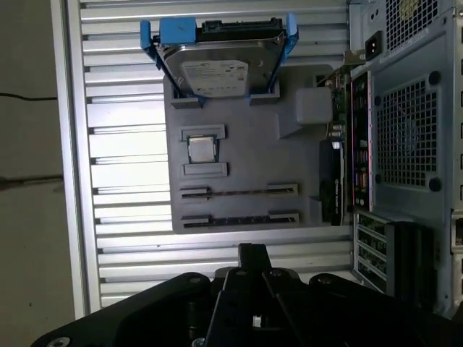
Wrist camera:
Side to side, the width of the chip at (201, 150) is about 0.035 m.
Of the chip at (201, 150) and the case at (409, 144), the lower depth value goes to the case.
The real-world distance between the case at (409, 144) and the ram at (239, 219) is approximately 0.206 m.
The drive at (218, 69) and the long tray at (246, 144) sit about 0.121 m from each other.
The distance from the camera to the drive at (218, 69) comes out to 0.260 m.
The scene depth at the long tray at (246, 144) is 0.362 m.
